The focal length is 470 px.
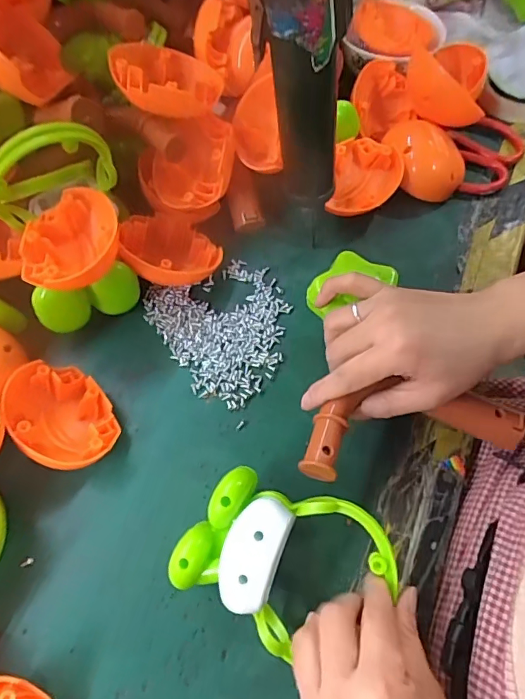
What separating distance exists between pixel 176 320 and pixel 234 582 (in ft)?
0.708

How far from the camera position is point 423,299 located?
1.009 feet

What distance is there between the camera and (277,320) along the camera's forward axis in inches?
16.15

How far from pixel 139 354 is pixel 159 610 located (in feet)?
0.642

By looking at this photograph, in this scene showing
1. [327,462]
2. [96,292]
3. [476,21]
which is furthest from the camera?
[476,21]

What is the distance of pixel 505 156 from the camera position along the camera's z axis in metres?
0.483

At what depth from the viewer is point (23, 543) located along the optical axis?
342 mm

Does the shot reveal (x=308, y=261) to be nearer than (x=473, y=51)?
Yes

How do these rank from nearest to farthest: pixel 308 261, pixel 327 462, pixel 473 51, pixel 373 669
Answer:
1. pixel 373 669
2. pixel 327 462
3. pixel 308 261
4. pixel 473 51

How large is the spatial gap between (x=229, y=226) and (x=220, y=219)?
0.011m

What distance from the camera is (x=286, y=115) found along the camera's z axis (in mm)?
312

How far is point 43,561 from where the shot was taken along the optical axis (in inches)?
13.32

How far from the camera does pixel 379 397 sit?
0.310 metres

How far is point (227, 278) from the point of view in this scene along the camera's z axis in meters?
0.433

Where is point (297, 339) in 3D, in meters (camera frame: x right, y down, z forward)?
(0.030, -0.008, 0.404)

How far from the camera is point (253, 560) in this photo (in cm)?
27.9

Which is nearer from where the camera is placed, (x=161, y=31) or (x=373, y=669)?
(x=373, y=669)

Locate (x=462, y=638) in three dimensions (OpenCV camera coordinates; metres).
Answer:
(0.114, 0.165, 0.269)

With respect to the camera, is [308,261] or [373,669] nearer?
[373,669]

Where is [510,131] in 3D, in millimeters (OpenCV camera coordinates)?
(266, -235, 506)

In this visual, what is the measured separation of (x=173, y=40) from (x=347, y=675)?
0.556m

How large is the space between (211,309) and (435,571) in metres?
0.264

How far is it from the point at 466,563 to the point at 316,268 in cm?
26.2
